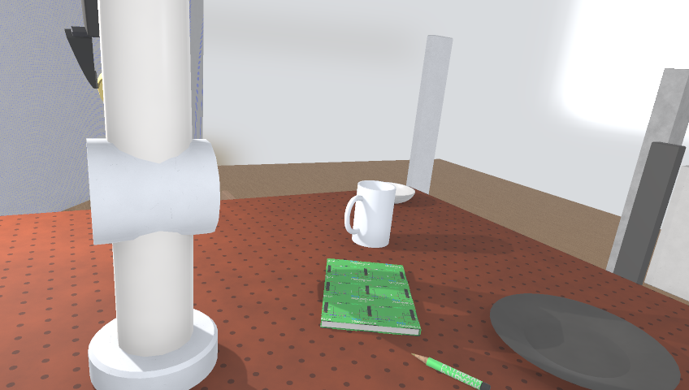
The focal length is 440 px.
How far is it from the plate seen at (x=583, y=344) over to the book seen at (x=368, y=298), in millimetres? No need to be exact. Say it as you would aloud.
two hundred ninety-two millimetres
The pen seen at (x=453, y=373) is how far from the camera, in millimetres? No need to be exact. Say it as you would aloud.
four hundred ninety millimetres
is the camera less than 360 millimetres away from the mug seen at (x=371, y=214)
no
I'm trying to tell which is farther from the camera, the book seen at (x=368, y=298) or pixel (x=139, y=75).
the book seen at (x=368, y=298)
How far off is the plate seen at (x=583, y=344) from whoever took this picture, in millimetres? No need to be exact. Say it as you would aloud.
five hundred seventy-nine millimetres
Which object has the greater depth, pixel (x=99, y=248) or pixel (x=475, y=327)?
pixel (x=99, y=248)
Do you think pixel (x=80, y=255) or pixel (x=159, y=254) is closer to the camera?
pixel (x=159, y=254)
